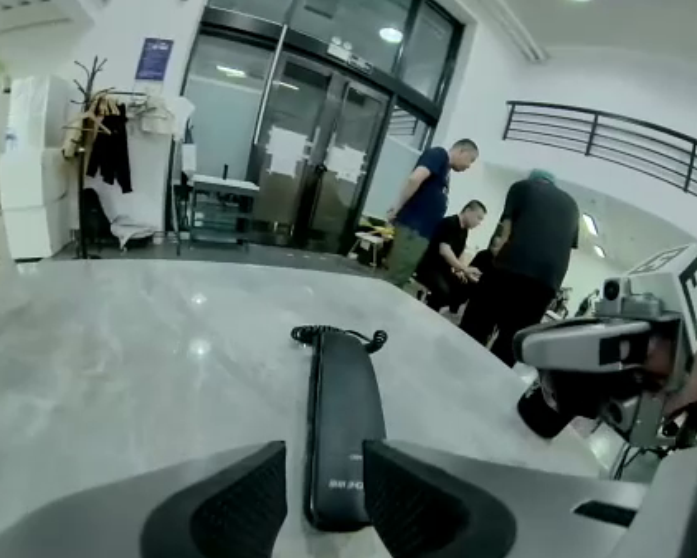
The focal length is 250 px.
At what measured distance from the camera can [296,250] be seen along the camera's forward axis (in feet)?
10.601

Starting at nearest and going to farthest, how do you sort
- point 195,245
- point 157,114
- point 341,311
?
point 341,311, point 157,114, point 195,245

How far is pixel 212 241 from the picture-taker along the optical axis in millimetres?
2612

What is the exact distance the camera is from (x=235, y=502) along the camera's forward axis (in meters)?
0.050

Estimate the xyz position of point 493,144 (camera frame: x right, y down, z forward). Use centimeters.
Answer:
(239.4, -228.0, 376.3)

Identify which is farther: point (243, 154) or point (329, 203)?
point (329, 203)

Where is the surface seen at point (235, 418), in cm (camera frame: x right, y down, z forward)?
(-9.1, 11.2, 16.8)

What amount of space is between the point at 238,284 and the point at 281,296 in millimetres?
76

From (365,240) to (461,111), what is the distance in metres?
2.470

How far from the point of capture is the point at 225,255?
237.4 centimetres

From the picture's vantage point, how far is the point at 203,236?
251.9 centimetres

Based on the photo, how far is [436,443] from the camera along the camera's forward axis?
210 mm

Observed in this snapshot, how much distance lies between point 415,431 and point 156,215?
2771 mm

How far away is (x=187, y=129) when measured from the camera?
1.864m

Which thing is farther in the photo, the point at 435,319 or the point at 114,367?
the point at 435,319

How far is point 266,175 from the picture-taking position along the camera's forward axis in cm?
278.5

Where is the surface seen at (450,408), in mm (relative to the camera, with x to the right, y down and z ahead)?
(128, 153, 269)

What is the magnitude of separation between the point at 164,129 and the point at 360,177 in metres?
2.375

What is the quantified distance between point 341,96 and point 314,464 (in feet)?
11.836

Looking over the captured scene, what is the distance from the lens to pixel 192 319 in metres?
0.267

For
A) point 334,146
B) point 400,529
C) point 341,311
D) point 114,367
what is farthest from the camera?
point 334,146

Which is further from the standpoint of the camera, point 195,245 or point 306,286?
point 195,245

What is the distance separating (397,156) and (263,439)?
395.4cm
